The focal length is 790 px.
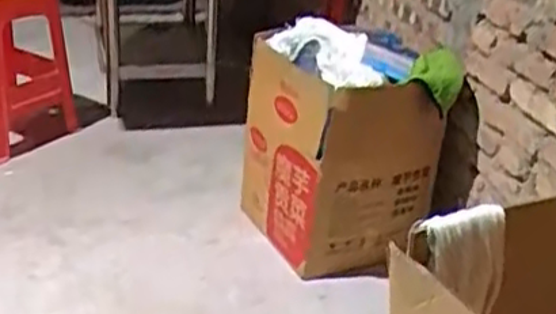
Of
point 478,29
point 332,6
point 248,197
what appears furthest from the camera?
point 332,6

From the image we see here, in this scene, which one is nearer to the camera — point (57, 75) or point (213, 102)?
point (57, 75)

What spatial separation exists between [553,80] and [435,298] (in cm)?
78.9

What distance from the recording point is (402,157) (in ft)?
5.699

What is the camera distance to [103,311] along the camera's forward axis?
1.635 m

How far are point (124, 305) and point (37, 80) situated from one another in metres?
0.888

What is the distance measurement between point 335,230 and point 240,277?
0.786ft

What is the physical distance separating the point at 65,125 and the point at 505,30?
4.449ft

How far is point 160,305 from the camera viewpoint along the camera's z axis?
1658 millimetres

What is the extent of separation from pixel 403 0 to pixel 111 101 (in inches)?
37.67

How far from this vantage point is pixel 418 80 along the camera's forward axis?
5.549 ft

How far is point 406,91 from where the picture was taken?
1687 mm

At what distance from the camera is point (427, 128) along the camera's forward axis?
1.729m

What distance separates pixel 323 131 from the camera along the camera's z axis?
1.646m

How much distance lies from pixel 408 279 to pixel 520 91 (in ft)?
2.764

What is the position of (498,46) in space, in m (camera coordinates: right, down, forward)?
(0.463, -0.231, 1.690)

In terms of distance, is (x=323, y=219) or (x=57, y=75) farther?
(x=57, y=75)

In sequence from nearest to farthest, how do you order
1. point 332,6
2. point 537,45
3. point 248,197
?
point 537,45 < point 248,197 < point 332,6

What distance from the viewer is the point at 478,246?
3.275 ft

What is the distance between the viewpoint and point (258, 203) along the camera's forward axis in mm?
1908

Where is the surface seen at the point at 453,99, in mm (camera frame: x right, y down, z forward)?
(373, -121, 1701)

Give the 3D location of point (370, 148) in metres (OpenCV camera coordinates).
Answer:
(0.198, -0.017, 1.697)

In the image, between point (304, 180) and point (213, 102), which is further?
point (213, 102)
